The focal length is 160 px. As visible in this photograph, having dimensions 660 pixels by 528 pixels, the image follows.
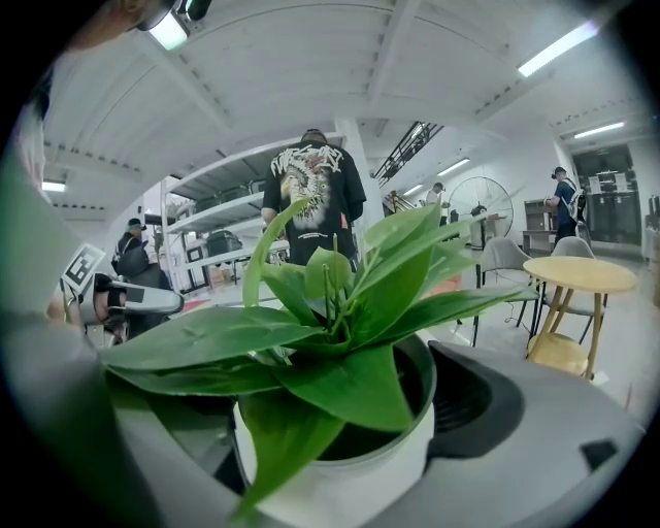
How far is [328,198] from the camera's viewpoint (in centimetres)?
69.6

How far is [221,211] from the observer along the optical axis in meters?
1.21

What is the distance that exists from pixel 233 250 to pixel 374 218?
153.8cm

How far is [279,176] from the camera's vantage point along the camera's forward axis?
28.04 inches

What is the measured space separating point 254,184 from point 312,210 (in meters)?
0.97

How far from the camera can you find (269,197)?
0.73m

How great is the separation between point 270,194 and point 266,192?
0.110 ft

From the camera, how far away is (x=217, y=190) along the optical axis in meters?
1.56

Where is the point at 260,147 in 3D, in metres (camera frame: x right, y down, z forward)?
(-0.632, -1.039, 1.105)

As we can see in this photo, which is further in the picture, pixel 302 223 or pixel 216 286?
pixel 216 286

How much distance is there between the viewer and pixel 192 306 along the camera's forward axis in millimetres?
469

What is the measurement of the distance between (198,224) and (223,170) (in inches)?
24.36

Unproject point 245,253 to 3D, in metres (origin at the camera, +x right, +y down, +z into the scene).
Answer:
(-0.733, -0.110, 1.222)

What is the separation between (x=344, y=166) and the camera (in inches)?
28.79

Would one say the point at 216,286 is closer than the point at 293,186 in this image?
No

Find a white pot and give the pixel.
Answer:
[341, 468]

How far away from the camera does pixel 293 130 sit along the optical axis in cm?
181.6
